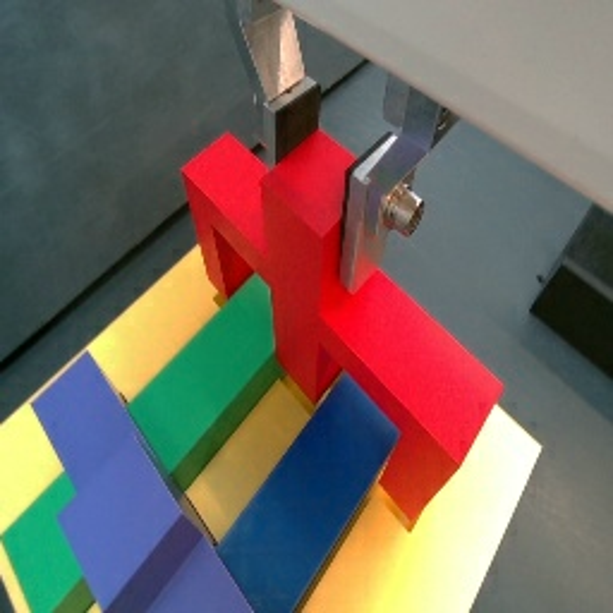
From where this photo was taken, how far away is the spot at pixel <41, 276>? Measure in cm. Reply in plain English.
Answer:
It's about 29.3 centimetres away.
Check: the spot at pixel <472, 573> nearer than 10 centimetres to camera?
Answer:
No
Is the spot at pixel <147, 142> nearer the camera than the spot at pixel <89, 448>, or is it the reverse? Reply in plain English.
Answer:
Closer: the spot at pixel <89, 448>
